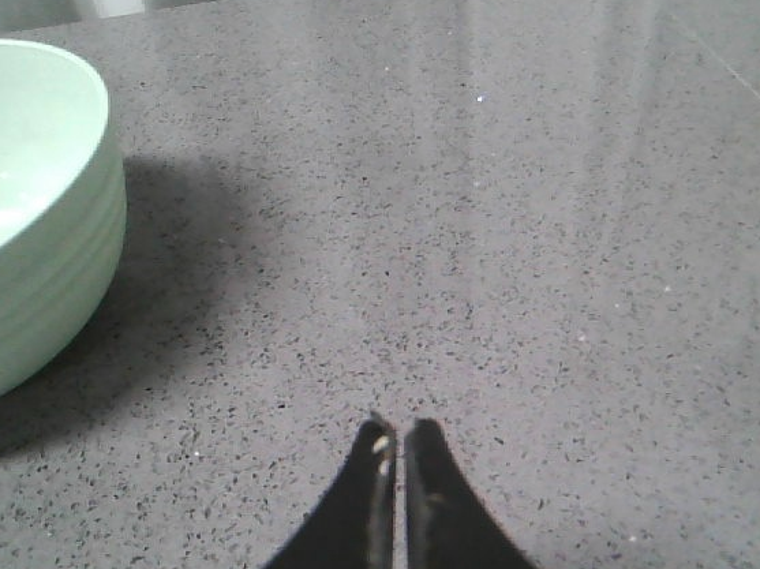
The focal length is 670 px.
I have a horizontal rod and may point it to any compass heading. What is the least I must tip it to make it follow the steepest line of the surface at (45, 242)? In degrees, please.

80

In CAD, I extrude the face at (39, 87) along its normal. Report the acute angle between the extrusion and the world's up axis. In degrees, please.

79

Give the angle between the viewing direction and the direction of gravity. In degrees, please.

45

